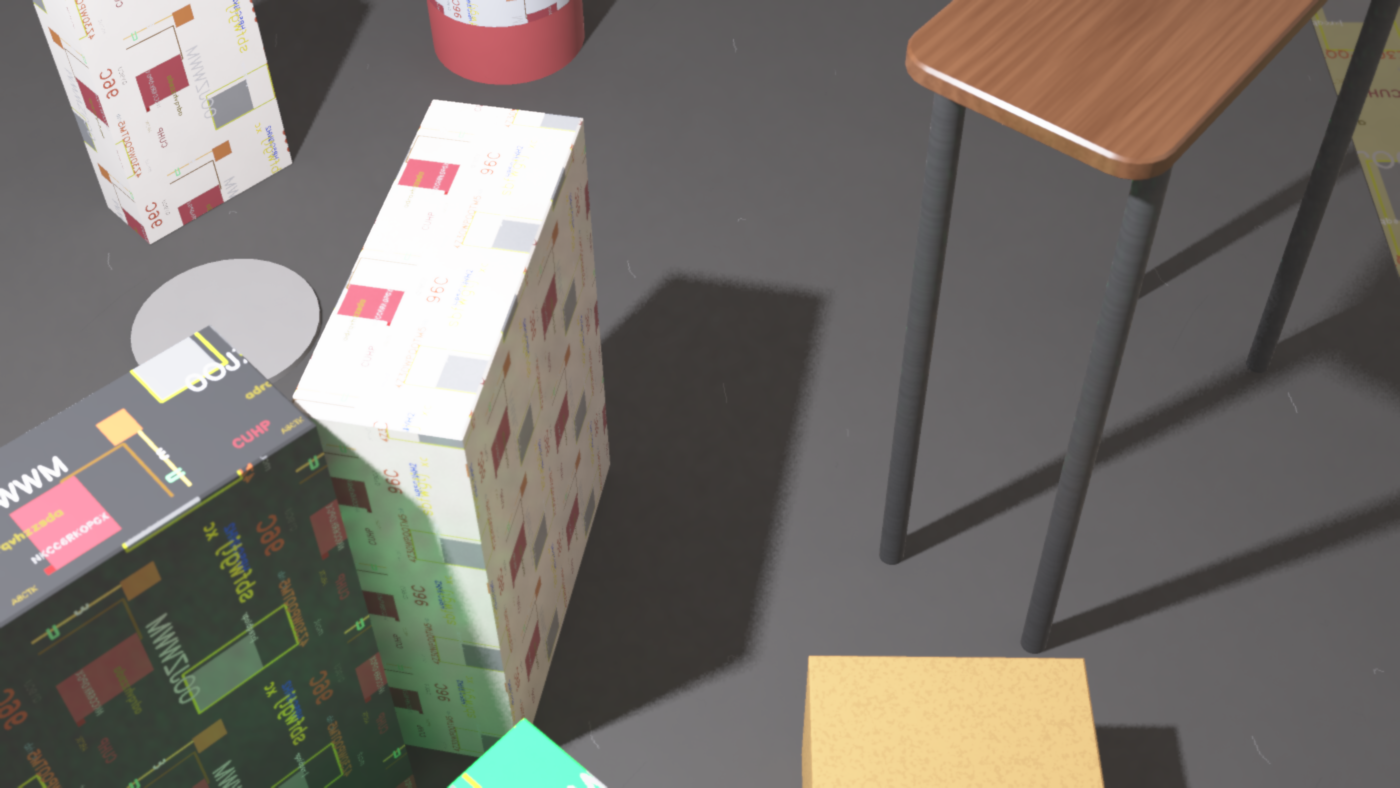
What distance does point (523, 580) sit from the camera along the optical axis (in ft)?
2.089

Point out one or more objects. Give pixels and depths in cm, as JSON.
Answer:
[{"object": "coaster", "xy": [238, 309], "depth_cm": 84.2}]

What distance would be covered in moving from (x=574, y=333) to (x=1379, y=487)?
0.377 m

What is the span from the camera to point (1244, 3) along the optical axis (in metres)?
0.537

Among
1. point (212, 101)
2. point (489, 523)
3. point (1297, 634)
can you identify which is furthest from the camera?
point (212, 101)

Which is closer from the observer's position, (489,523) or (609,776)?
(489,523)

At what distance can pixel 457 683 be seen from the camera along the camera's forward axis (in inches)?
25.16

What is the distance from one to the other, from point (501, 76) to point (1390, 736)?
573 millimetres

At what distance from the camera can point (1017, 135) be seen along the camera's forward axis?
929mm

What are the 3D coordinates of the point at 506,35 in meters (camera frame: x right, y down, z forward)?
(-0.107, -0.198, 0.937)

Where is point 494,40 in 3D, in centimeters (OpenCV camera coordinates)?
(-11.4, -19.6, 93.9)

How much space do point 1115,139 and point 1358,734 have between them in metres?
0.319

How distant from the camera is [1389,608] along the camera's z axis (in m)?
0.724

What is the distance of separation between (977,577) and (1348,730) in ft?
0.527

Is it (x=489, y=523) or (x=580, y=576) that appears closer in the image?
(x=489, y=523)

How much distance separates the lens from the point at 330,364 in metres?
0.545

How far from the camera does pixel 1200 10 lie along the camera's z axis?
535 millimetres

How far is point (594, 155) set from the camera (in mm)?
922
